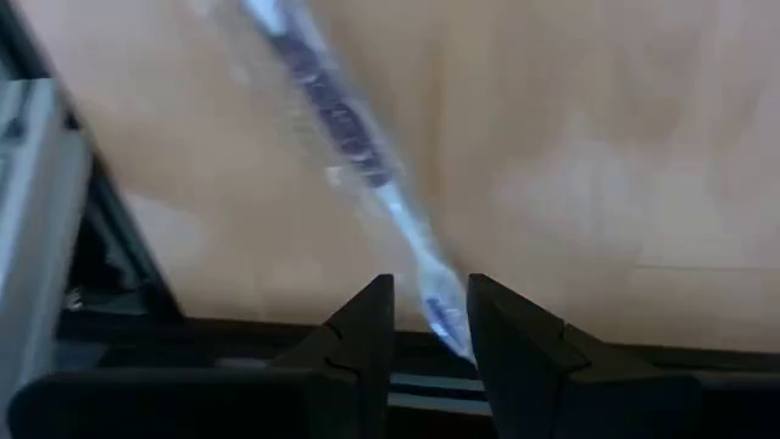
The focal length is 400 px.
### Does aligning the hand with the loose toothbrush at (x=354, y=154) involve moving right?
no

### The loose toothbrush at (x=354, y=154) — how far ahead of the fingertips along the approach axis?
About 0.028 metres, forward only.

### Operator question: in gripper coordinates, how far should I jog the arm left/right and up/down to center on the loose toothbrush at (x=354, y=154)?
Go 0.023 metres to the left and 0.032 metres up.

